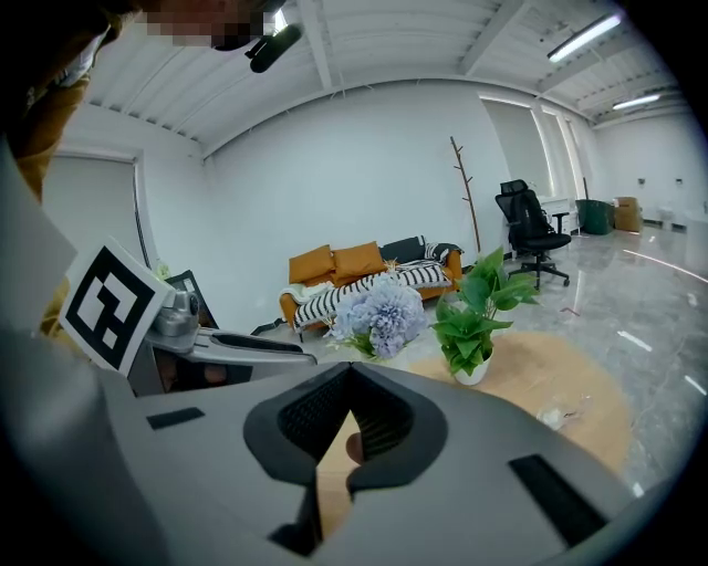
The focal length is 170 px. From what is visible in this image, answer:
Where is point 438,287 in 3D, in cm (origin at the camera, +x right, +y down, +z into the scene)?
(72.8, 6.3, 134.9)

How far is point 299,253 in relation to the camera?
78.22 inches

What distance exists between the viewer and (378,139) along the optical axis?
5.225ft

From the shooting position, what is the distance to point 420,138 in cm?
155.5

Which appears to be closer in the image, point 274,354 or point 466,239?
point 274,354

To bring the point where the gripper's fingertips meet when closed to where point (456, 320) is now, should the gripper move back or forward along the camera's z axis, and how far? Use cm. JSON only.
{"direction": "forward", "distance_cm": 20.5}

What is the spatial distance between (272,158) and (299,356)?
2.402 metres

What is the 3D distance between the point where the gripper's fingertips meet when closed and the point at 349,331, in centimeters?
11.2

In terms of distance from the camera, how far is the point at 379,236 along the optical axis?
75.05 inches

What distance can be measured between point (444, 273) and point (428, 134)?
172.3cm

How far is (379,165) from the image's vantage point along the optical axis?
1679 millimetres

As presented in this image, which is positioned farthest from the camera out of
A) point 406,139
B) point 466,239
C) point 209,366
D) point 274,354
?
point 466,239

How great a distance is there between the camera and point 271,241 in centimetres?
195.1

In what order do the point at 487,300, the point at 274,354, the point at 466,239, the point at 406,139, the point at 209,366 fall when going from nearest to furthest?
the point at 209,366 < the point at 274,354 < the point at 487,300 < the point at 406,139 < the point at 466,239

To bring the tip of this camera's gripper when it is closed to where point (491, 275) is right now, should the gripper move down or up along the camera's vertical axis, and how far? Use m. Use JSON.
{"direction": "up", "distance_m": 0.063}

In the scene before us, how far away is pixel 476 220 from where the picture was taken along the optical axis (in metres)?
1.765

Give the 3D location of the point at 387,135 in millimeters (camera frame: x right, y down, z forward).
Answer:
(393, -1700, 1570)

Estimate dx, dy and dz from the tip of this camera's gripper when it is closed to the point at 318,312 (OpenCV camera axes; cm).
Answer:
(-32.0, 23.5, 137.6)

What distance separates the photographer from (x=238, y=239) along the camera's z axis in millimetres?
1944

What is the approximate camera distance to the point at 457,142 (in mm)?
1524

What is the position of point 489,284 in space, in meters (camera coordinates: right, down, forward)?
(0.282, 0.008, 0.292)

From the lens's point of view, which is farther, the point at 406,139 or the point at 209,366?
the point at 406,139

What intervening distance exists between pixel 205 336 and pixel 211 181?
9.290 ft

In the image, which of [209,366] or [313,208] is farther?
[313,208]

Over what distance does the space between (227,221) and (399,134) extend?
2.458 m

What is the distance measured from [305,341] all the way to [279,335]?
543mm

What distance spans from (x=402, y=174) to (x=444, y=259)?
111.2 cm
